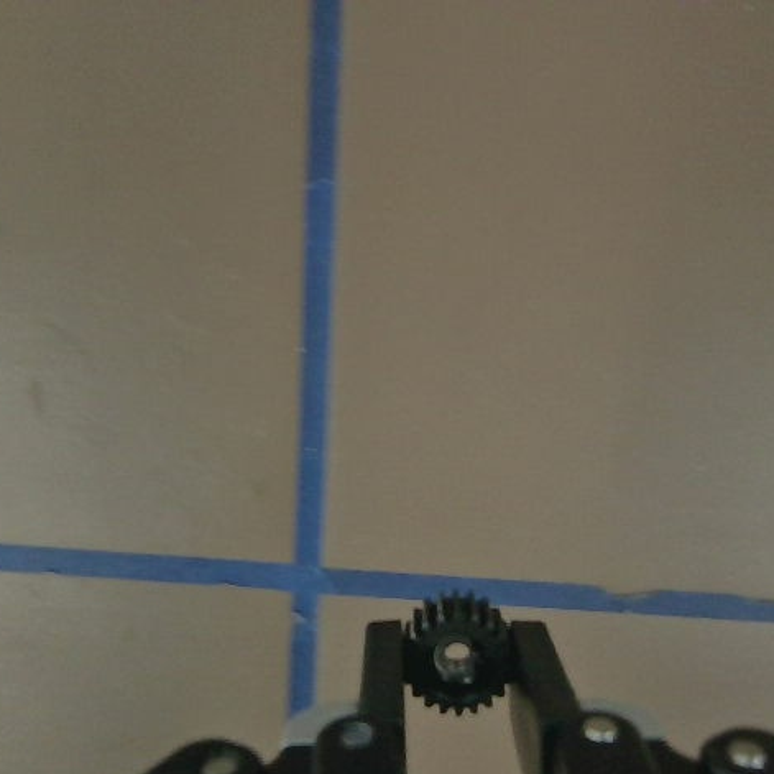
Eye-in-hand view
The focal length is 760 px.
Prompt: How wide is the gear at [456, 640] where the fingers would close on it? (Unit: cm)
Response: My estimate is 1.9 cm.

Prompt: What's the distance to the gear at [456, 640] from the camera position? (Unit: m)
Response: 0.141 m from the camera.

